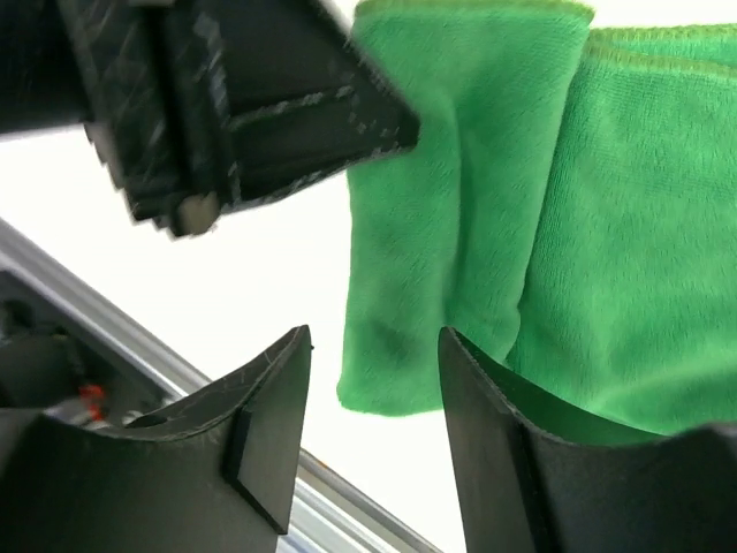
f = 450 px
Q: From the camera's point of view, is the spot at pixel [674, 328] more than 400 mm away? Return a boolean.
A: false
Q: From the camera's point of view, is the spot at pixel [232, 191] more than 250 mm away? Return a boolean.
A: false
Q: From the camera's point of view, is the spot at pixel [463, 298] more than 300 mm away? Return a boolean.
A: false
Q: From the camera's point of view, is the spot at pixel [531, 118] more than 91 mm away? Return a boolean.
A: true
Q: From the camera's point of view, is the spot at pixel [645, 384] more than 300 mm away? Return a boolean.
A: false
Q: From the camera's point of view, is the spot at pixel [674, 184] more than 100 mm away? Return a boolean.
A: true
